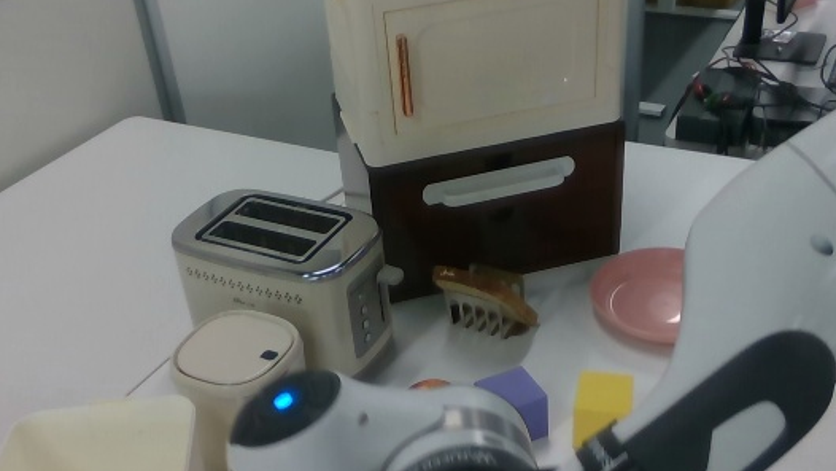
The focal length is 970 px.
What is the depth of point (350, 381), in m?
0.557
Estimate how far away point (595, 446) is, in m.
0.467
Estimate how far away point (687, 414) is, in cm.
44.8
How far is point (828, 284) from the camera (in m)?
0.461
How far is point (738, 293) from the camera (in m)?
0.466
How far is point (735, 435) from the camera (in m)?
0.450
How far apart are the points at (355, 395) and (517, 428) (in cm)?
9.8
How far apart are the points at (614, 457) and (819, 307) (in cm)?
12.1
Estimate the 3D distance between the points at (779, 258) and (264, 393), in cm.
29.0
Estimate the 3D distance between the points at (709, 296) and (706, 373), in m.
0.042
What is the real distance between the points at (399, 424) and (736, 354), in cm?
19.0
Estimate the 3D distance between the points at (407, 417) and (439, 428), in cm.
1.9
